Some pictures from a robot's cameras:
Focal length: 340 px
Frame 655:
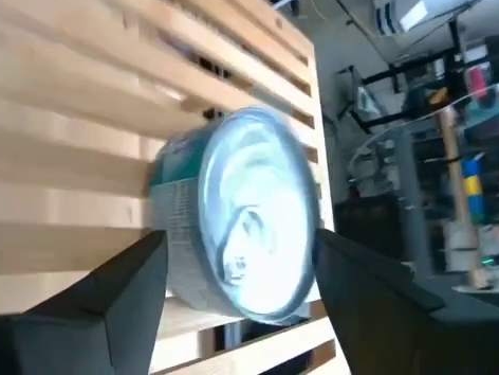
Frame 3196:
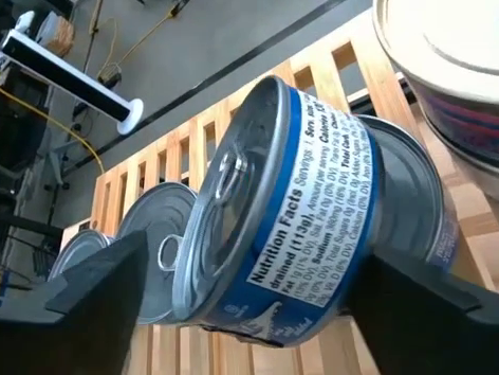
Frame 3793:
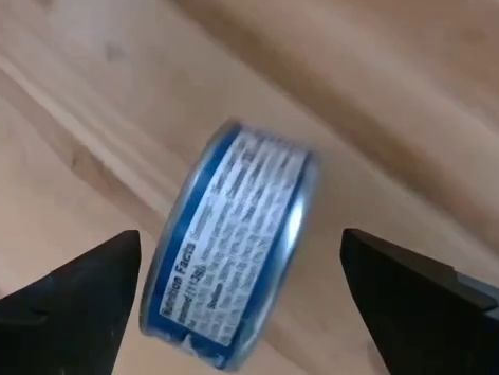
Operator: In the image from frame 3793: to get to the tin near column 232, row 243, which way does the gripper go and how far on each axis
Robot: left: 0.5 cm, up: 0.8 cm, back: 1.3 cm
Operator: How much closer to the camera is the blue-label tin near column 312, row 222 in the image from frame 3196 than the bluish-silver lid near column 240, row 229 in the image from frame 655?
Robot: 4.1 cm
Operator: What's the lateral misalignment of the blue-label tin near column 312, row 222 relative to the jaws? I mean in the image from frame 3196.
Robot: right: 1.3 cm
